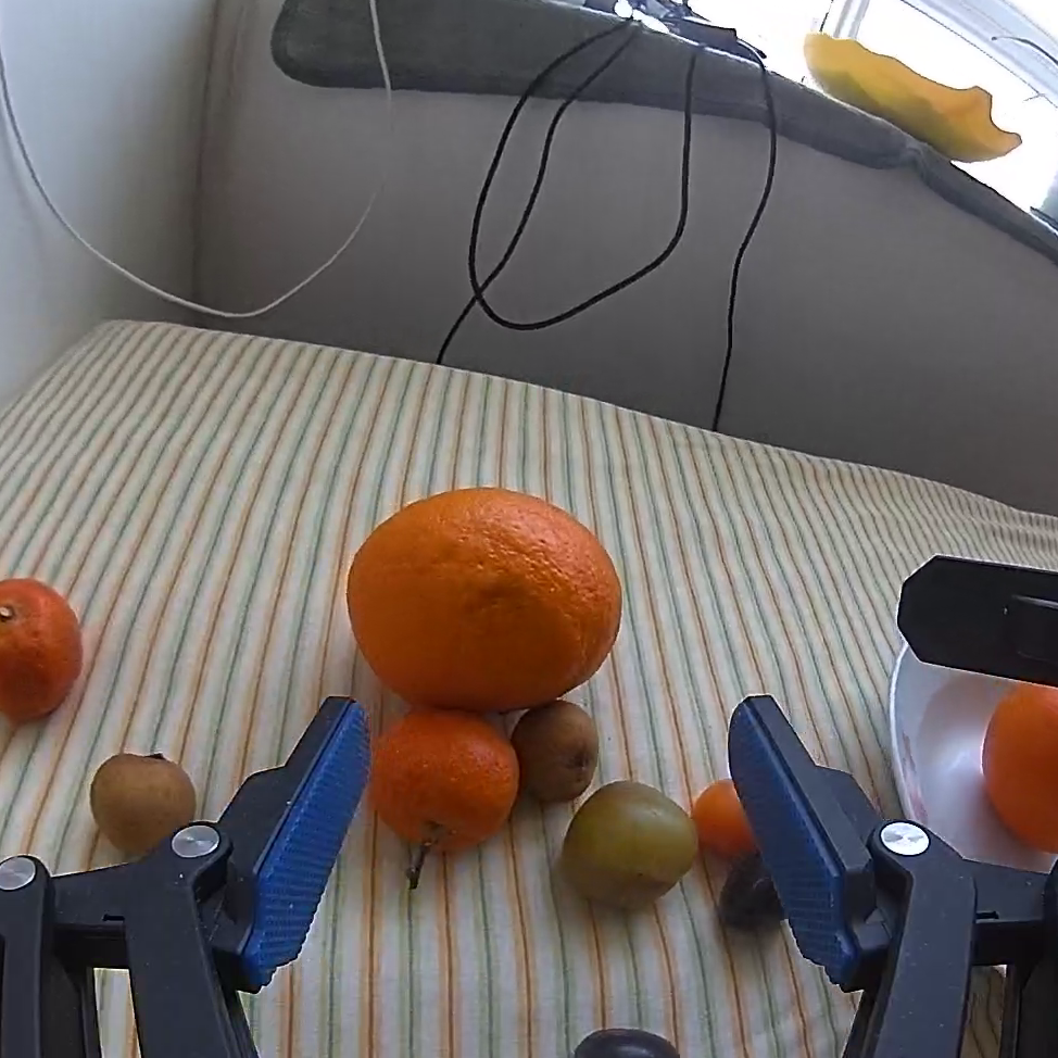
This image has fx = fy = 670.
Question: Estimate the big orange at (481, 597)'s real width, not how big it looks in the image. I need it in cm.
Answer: 6.9 cm

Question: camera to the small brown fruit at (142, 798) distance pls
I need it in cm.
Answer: 12.3 cm

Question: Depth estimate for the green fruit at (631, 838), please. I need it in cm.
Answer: 14.7 cm

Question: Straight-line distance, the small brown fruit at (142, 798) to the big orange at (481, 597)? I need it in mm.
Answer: 94 mm

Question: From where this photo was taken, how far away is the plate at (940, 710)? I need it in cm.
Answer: 21.7 cm

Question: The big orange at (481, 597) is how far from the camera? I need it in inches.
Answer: 5.8 in

